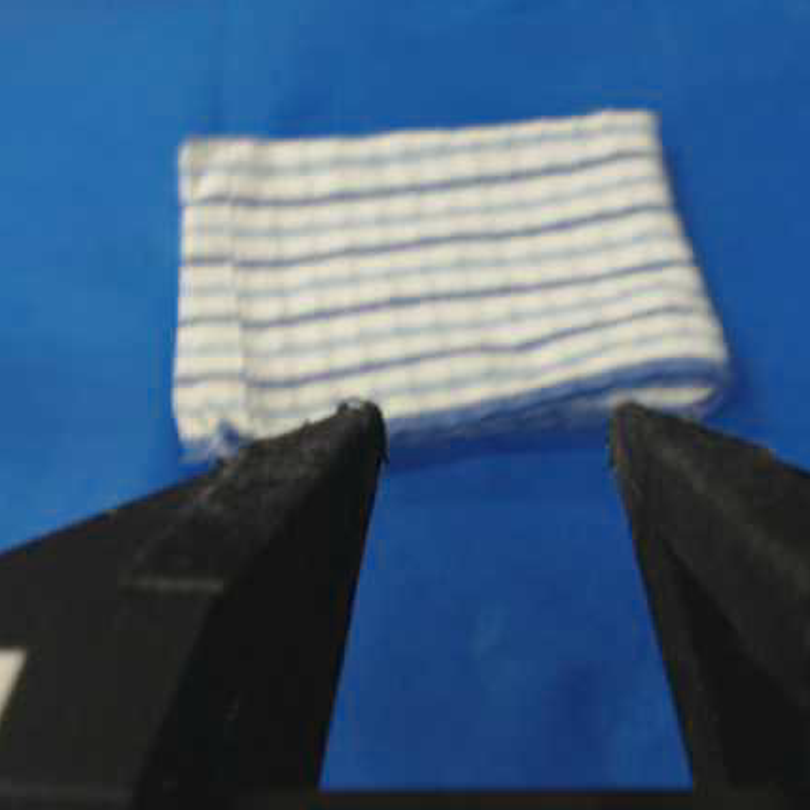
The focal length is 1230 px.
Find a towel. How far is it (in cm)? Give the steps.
Position in the image: (441, 282)
Edges: (178, 299), (697, 263)
Size in the image = sqrt((697 - 178)**2 + (299 - 263)**2) = 520 px
Physical size ~ 18.0 cm
Distance from the camera = focal length * physical size / size in the image = 1230 * 18.0 / 520 = 42.6 cm
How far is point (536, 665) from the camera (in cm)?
35.4
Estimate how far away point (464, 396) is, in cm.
39.6
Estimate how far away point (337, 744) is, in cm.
34.1
